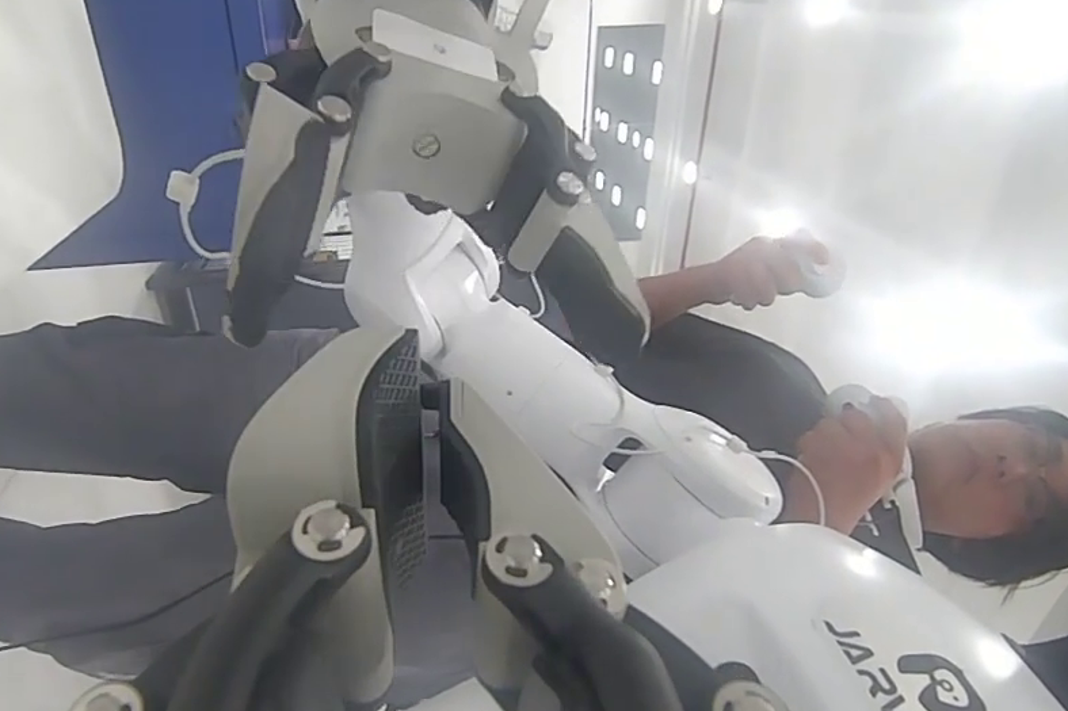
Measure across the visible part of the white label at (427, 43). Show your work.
Actual size ~ 3.9 cm
Edges: (373, 25), (496, 66)
Size in pixels = sqrt((496 - 373)**2 + (66 - 25)**2) = 130 px
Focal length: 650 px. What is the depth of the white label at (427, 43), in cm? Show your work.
Distance from the camera = focal length * actual size / size in pixels = 650 * 3.9 / 130 = 19.5 cm
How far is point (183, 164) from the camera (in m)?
0.674
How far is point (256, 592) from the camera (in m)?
0.082
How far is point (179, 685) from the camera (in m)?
0.074
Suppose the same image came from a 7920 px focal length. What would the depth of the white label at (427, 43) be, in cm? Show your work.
Distance from the camera = focal length * actual size / size in pixels = 7920 * 3.9 / 130 = 237.6 cm
